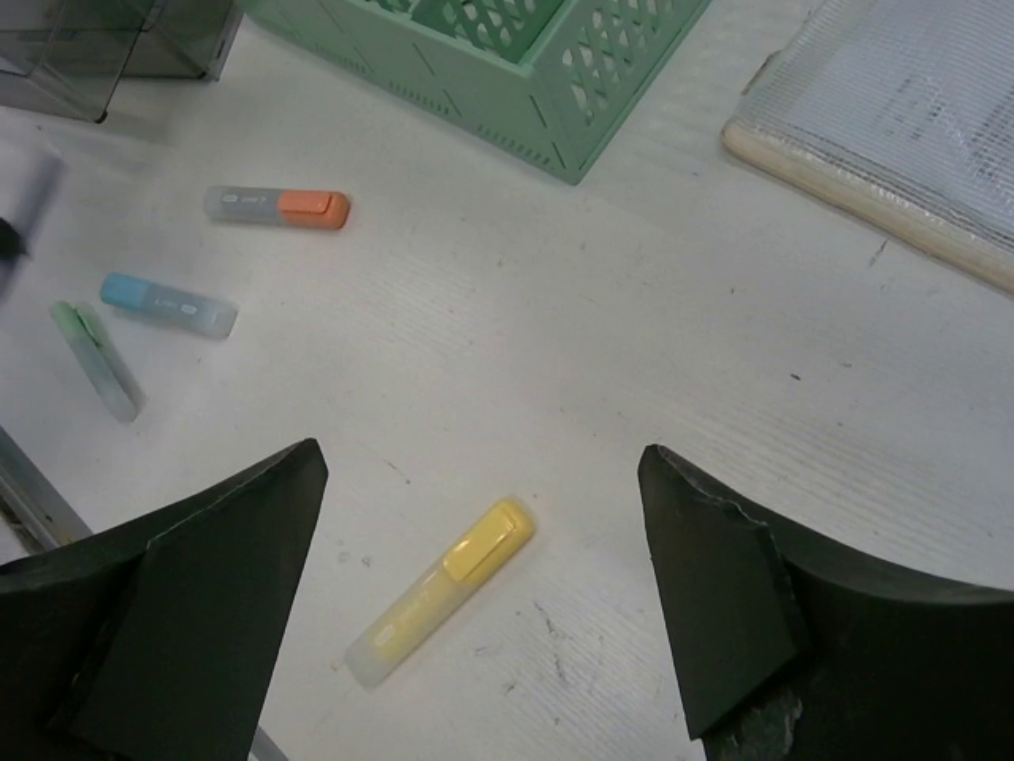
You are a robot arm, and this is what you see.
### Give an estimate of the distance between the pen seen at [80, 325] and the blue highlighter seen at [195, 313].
0.108 m

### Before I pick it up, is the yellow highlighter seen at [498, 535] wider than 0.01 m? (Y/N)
Y

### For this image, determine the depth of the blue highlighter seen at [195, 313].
0.409 m

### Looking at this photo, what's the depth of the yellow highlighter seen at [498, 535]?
0.299 m

